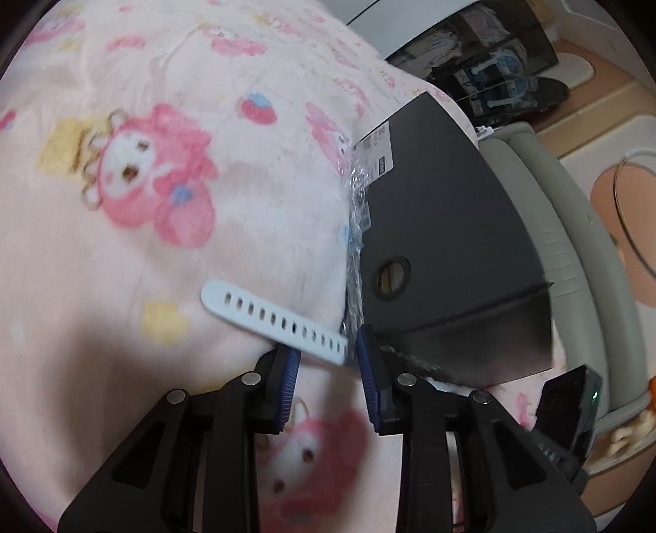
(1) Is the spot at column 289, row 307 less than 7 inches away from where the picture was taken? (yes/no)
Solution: yes
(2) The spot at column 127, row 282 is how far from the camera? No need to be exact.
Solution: 7 centimetres
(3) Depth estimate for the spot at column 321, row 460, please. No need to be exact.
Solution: 9 centimetres
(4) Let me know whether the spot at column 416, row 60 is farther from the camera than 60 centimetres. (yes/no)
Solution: yes
